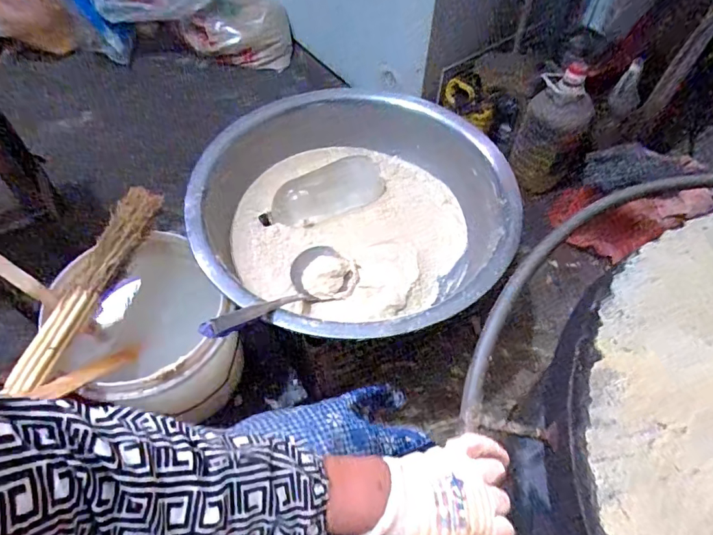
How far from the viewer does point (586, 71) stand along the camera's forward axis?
1.098m

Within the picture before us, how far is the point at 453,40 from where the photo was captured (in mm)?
1126

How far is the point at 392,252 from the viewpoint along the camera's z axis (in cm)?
85.2

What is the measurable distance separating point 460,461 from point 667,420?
0.196m

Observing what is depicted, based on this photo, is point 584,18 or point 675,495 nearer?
point 675,495

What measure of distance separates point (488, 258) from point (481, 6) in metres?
0.705

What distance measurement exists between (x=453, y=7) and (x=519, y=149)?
0.411 meters

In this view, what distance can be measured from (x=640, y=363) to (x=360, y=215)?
0.546m

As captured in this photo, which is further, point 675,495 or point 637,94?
point 637,94

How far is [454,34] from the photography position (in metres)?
1.112

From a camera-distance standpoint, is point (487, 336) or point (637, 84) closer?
point (487, 336)

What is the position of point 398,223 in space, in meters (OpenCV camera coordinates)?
(0.078, -0.084, 0.884)

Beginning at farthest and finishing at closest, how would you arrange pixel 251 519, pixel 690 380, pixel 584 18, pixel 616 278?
pixel 584 18, pixel 616 278, pixel 690 380, pixel 251 519

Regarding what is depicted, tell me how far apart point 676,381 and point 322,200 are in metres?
0.615

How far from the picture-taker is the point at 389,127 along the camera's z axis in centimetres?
98.9

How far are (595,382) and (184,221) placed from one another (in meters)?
0.611

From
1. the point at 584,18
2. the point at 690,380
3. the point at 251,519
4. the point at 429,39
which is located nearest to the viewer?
the point at 251,519

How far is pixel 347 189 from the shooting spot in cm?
89.4

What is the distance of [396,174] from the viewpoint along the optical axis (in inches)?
36.49

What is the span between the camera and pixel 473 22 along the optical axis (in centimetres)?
110.8

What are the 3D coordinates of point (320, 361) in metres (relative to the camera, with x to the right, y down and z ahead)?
(-0.064, 0.170, 0.841)

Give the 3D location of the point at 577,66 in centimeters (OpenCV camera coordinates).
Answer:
(51.7, -47.0, 109.2)

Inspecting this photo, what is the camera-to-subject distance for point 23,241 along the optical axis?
3.415ft
